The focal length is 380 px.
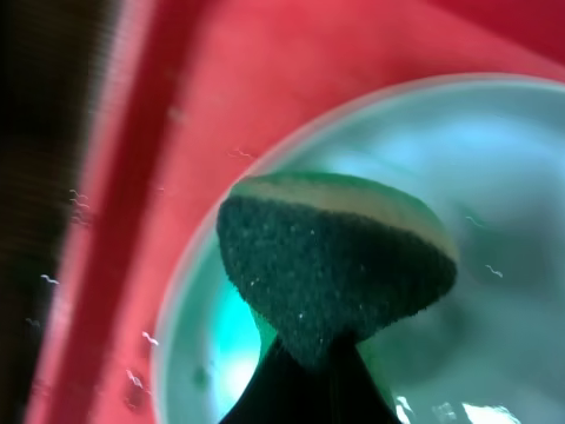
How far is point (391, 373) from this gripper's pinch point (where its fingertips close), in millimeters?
54

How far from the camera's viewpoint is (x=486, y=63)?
0.365 ft

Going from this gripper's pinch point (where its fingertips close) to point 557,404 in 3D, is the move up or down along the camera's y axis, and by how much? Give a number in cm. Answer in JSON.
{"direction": "down", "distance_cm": 4.1}

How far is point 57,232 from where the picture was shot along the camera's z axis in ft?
0.413

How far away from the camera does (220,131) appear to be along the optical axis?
0.381 ft

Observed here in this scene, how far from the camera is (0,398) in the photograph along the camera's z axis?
0.139 metres

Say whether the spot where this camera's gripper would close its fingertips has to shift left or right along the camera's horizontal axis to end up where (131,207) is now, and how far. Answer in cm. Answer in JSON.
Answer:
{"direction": "left", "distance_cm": 5.2}

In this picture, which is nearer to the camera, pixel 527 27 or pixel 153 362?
pixel 527 27

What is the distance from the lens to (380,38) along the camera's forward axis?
0.110 m

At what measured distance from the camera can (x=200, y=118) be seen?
115mm

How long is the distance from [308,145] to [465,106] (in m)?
0.049

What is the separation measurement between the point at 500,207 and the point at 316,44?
3.08 inches

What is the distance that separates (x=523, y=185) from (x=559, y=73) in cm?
3.6

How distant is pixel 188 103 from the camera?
0.114m

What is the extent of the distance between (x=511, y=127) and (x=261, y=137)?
7.7 centimetres

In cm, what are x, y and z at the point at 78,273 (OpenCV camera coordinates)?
(-5.7, 1.8, 11.3)

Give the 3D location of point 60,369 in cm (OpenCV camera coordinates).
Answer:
(-6.7, 4.8, 12.1)

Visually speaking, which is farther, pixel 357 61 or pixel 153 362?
pixel 153 362

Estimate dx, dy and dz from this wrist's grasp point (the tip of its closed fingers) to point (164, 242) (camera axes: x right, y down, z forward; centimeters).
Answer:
(-4.5, -2.5, 3.0)

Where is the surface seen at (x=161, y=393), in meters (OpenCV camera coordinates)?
(-0.042, 0.064, 0.137)

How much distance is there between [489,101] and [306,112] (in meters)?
0.056

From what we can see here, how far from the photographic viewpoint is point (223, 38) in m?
0.110

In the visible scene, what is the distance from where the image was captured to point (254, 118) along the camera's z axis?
0.115 meters

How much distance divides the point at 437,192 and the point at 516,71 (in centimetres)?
4.4
